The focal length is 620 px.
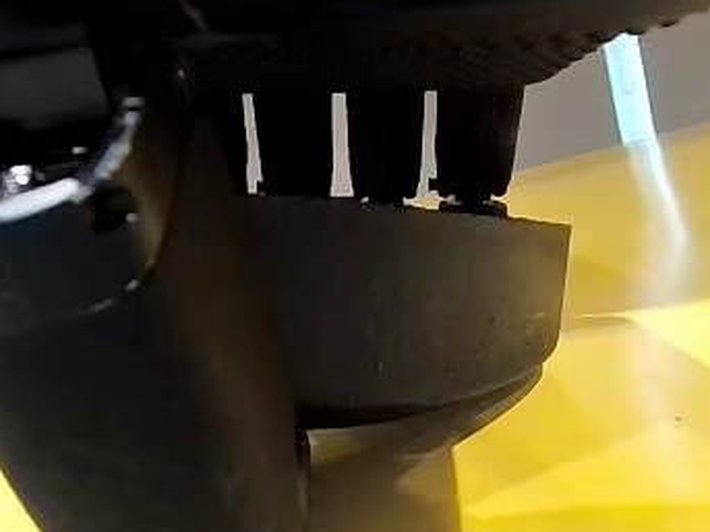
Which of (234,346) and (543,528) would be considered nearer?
(234,346)

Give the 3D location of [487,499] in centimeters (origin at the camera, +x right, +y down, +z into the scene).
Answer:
(2.0, 3.5, 9.6)

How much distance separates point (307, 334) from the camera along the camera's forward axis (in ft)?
0.257

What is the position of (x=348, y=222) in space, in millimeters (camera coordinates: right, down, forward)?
(-1, -6, 80)

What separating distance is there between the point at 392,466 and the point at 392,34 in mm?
76

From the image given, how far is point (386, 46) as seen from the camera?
6.3 cm

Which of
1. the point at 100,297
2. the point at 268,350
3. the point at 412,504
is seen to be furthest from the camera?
the point at 412,504

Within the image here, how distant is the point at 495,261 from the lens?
0.100m

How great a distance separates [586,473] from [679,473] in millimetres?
12

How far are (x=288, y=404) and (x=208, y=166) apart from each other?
31 mm

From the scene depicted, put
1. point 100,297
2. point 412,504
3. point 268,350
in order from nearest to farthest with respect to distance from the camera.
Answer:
point 100,297 → point 268,350 → point 412,504

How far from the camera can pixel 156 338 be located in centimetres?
5.4

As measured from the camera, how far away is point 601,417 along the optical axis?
0.356ft

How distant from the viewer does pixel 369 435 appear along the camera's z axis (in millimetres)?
119

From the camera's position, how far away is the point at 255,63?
0.063m

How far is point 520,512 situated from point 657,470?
0.021 metres

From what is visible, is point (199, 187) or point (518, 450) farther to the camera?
point (518, 450)

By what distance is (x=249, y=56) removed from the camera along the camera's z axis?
2.40 inches

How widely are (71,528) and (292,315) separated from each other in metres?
0.032

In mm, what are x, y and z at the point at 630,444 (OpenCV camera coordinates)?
(43, 28, 100)

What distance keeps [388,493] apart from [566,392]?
0.131 ft

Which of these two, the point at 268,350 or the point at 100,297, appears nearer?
the point at 100,297

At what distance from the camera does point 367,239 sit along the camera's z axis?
3.22 inches
